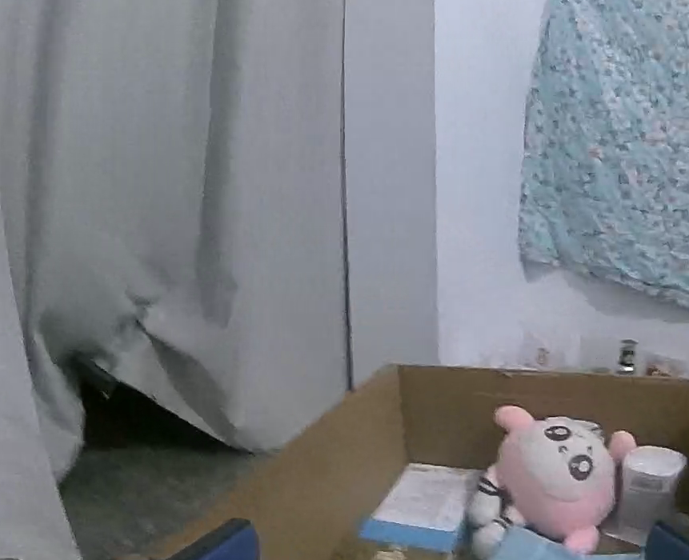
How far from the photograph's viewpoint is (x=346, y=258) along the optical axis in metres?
1.606

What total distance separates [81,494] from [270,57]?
121.4 centimetres

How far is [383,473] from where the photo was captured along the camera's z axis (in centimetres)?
46.9

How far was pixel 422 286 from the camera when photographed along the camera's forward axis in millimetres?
1484

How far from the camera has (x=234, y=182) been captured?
140.0cm

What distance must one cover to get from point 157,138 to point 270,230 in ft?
1.177

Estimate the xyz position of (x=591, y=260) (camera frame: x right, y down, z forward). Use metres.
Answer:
(0.741, -0.078, 1.737)

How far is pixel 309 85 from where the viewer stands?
5.076 feet

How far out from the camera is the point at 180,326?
138.8 cm

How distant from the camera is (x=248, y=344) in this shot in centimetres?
143.4

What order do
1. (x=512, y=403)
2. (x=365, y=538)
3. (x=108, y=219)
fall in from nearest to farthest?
(x=365, y=538) < (x=512, y=403) < (x=108, y=219)

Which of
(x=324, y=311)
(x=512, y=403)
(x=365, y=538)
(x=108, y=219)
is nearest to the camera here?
(x=365, y=538)

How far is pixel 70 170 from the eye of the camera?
46.86 inches

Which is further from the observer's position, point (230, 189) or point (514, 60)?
point (514, 60)

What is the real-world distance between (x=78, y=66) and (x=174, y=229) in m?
0.452

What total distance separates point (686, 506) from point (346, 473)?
0.278m

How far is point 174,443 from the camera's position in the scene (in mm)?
1664

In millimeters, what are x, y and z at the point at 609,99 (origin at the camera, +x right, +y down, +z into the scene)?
(774, -585, 1677)

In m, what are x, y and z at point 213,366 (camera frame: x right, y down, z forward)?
(-0.314, 0.195, 1.412)

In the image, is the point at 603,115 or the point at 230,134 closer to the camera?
the point at 230,134

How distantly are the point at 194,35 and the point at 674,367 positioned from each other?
63.40 inches

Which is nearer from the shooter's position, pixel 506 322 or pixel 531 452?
pixel 531 452

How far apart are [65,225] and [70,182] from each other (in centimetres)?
9.0
